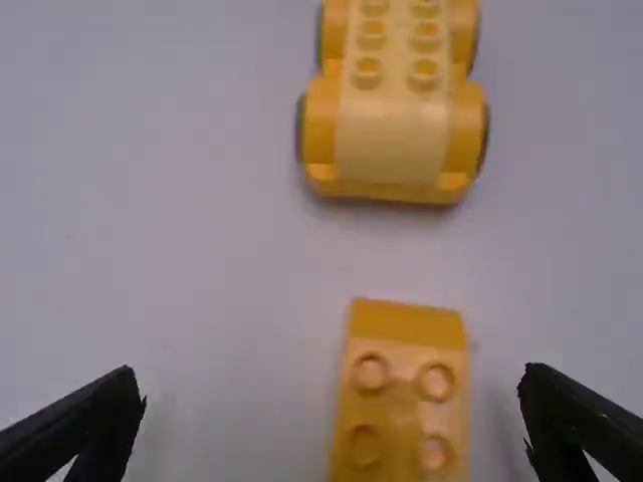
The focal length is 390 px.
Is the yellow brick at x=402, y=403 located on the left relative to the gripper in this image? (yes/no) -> No
